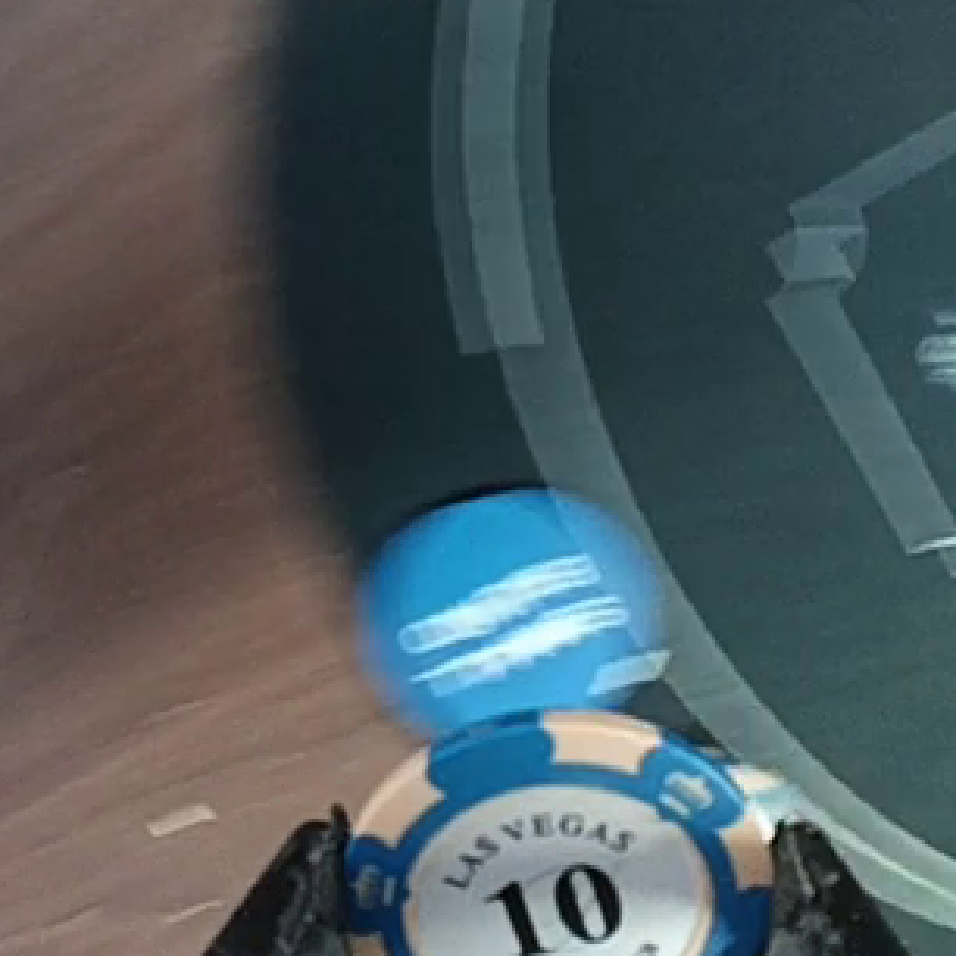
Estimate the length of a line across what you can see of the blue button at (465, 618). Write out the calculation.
Actual size: about 5.9 cm
Edge pixels: (359, 643), (655, 575)
Size in pixels = sqrt((655 - 359)^2 + (643 - 575)^2) = 304 px
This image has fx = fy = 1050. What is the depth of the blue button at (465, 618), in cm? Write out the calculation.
Distance = focal length * actual size / size in pixels = 1050 * 5.9 / 304 = 20.4 cm
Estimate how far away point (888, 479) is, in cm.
20.1
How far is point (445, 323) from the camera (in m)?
0.20
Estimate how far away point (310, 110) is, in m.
0.21
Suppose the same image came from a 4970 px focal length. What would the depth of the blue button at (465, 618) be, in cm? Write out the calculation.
Distance = focal length * actual size / size in pixels = 4970 * 5.9 / 304 = 96.5 cm
